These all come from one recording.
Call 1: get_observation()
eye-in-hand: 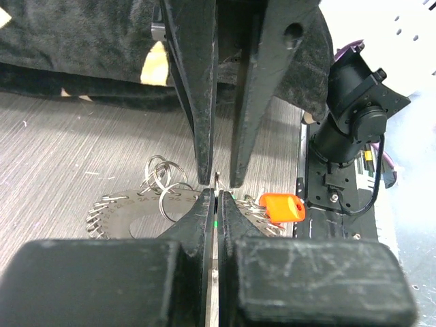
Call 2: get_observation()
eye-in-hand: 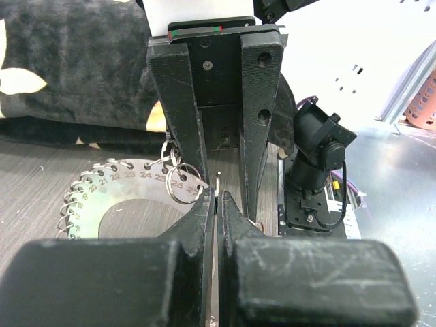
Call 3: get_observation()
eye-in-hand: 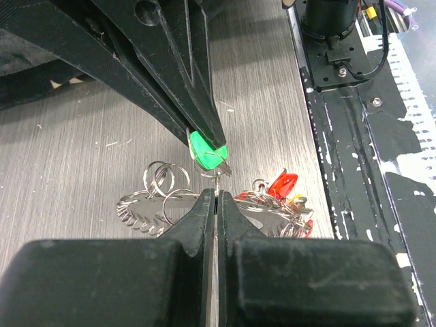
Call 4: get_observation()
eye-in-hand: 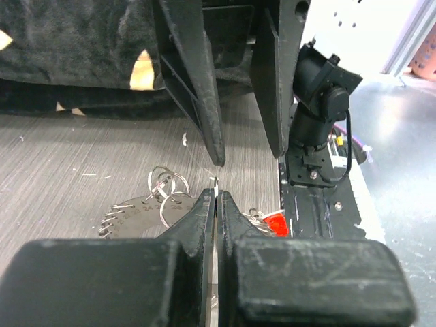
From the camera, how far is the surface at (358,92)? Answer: 0.579 m
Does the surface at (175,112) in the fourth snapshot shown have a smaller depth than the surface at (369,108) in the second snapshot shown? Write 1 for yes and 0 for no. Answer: 0
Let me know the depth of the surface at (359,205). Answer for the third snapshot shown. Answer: 0.280 m
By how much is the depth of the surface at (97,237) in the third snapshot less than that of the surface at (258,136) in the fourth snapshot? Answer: 0.129 m
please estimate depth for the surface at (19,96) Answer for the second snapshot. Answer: 0.376 m
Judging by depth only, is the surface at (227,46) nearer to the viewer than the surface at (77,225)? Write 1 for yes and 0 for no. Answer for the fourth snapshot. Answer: 1
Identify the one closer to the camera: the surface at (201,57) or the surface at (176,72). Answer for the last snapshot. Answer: the surface at (201,57)
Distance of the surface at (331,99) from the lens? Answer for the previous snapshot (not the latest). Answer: 0.331 m
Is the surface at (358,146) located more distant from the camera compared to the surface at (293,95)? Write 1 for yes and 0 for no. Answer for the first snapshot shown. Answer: 1
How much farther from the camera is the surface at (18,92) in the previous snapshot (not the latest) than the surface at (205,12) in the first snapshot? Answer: 0.290 m
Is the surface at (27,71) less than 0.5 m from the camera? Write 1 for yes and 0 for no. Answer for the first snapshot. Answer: 1
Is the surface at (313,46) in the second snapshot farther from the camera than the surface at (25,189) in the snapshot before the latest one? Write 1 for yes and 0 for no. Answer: 1
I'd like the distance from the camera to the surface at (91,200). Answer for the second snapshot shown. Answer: 0.164 m
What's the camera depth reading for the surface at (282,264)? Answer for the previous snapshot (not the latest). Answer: 0.033 m
